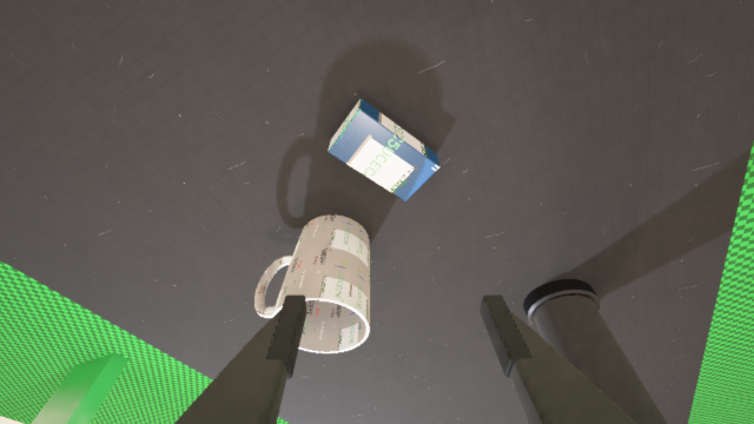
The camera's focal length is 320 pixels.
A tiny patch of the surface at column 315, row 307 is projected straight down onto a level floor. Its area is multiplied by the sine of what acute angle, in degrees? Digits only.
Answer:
2
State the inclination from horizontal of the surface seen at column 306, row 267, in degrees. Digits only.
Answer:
88
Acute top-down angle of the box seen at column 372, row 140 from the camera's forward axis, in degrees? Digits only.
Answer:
54
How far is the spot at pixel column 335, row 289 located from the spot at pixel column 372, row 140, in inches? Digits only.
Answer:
5.1
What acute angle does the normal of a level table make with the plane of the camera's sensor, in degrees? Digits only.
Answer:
51
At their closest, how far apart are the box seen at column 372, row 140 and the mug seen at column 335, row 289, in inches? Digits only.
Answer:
2.6
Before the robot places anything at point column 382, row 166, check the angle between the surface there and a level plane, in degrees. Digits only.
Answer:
0
